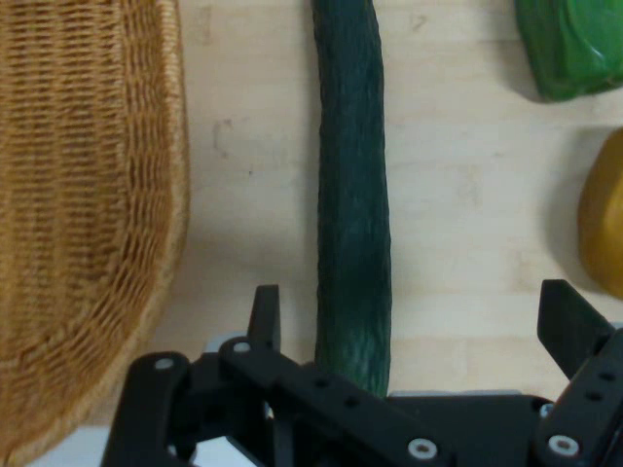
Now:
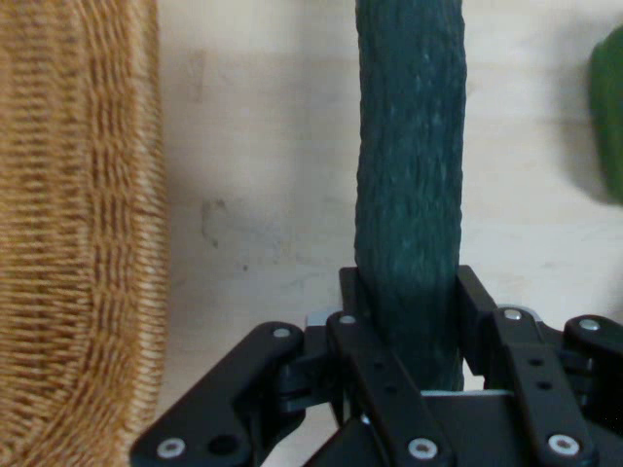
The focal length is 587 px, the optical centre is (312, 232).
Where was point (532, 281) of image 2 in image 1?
[485, 170]
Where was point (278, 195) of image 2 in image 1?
[274, 114]
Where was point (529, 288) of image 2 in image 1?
[482, 175]
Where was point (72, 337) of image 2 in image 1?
[114, 232]
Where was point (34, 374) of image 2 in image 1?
[84, 263]
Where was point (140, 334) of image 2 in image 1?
[170, 182]
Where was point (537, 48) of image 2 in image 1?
out of view
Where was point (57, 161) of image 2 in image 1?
[98, 95]
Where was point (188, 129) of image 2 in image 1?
[199, 67]
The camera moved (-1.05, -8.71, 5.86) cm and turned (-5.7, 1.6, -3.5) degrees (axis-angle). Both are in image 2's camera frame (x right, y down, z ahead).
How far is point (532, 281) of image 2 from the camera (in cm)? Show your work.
Match in image 1: (485, 170)
Lens distortion: small
With the camera's turn undone = (485, 170) rotated by (5.7, -1.6, 3.5) degrees = (475, 121)
Shift in y = 121 − 281 = -160 px
Pixels from centre = 121 − 232 = -111 px
Depth = (focal length × move down − pixels from centre × move ahead) / shift = (587 × (-8.71) − (-111) × 5.86) / (-160) = (-5112.77 − (-650.46)) / (-160) = -4462.31 / (-160) = 27.9 cm
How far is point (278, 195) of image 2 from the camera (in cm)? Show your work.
Match in image 1: (274, 114)
Lens distortion: small
With the camera's turn undone = (274, 114) rotated by (5.7, -1.6, 3.5) degrees = (266, 49)
Shift in y = 49 − 195 = -146 px
Pixels from centre = 49 − 232 = -183 px
Depth = (focal length × move down − pixels from centre × move ahead) / shift = (587 × (-8.71) − (-183) × 5.86) / (-146) = (-5112.77 − (-1072.38)) / (-146) = -4040.39 / (-146) = 27.7 cm
